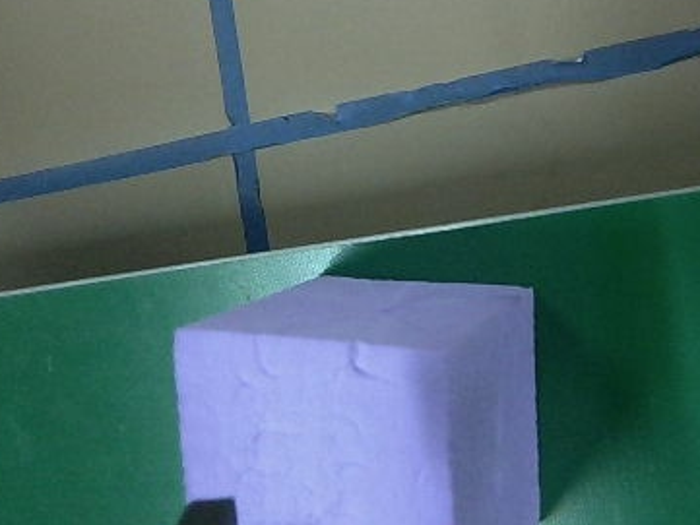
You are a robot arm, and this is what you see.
Input: What's the distance to pixel x=266, y=390 from the camera position? Measure in cm. Just the number.
Output: 19.7
Input: between pixel x=328, y=295 and pixel x=132, y=68 which is further from camera
Output: pixel x=132, y=68
Input: Out of pixel x=621, y=0 and pixel x=324, y=444, which one is the farther away?
Output: pixel x=621, y=0
Input: Is pixel x=468, y=500 more distant from the camera than 9 cm? Write 1 for yes and 0 for no.
Output: 1
Input: What's the spatial distance between pixel x=621, y=0 and pixel x=266, y=390? Measure in cm. Just the number.
Output: 16.4
Input: Find the distance between pixel x=70, y=361 and the camera. Measure in cm. Just the number.
Output: 29.4
